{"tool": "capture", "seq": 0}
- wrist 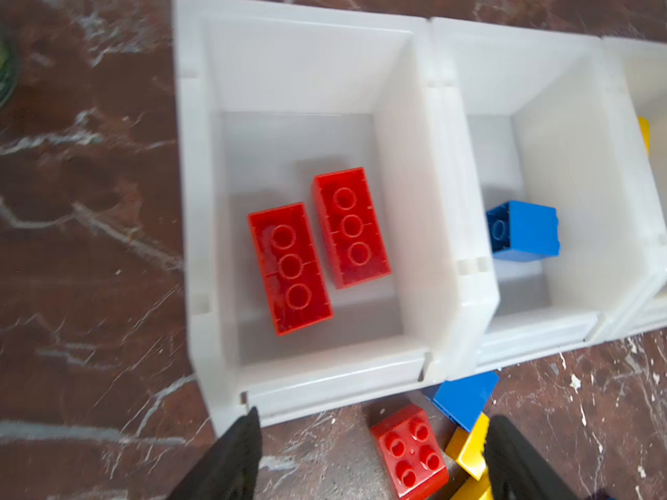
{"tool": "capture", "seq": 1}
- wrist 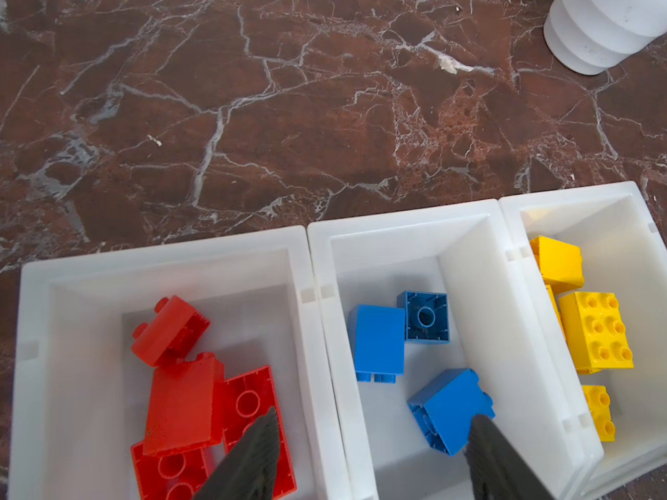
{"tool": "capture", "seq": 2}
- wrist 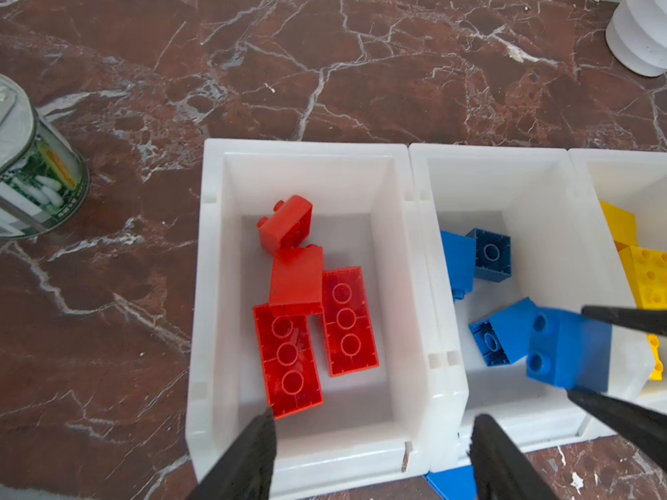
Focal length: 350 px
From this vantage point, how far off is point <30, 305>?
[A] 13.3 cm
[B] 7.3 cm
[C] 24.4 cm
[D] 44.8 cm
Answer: C
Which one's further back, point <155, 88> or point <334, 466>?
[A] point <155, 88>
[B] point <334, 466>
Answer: A
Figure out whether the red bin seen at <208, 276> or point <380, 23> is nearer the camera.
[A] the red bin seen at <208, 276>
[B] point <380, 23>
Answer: A
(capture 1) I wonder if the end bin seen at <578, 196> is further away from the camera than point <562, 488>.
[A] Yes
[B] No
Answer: A
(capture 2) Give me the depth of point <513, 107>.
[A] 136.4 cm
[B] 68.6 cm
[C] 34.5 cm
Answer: C
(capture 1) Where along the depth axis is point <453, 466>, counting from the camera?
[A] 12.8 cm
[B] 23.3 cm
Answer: B
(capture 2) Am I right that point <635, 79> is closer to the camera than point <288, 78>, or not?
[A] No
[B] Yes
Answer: A
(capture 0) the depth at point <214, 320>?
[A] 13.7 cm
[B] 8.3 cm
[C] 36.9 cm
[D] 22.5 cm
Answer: A
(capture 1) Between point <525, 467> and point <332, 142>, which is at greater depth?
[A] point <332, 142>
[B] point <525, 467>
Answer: A
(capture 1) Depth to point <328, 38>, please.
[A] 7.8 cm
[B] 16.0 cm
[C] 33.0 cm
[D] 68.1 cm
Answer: C
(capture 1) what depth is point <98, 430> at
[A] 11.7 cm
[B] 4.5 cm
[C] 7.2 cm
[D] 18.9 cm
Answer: D
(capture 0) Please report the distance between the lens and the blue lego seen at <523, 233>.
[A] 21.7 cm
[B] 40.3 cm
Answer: A
